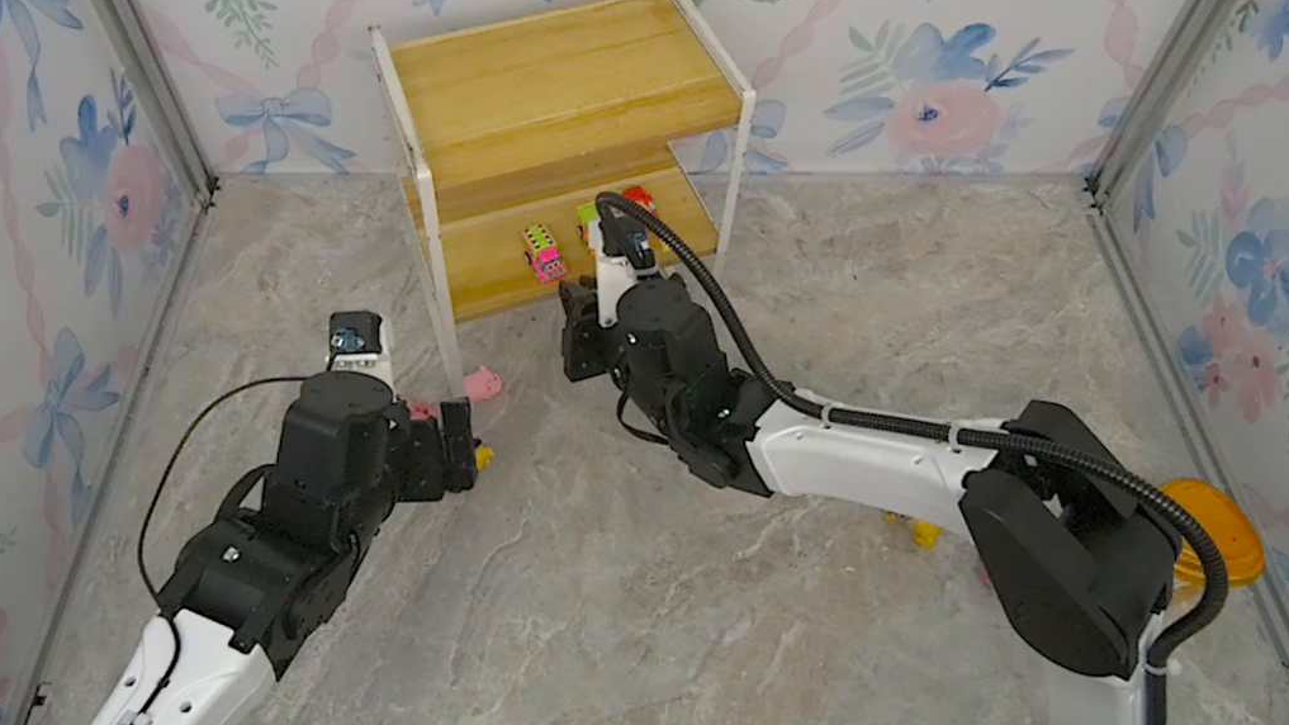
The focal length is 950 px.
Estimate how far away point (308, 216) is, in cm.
119.8
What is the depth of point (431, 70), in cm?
87.2
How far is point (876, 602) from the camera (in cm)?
89.2
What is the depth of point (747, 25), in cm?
108.4
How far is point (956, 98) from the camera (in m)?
1.178
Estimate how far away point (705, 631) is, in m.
0.874
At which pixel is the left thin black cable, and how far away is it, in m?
(176, 638), 0.497 m
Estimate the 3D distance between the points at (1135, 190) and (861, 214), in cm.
36.1
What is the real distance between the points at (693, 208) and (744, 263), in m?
0.195
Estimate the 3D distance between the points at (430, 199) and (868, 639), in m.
0.563
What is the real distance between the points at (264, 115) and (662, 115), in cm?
60.8
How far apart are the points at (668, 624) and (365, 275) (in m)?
0.540
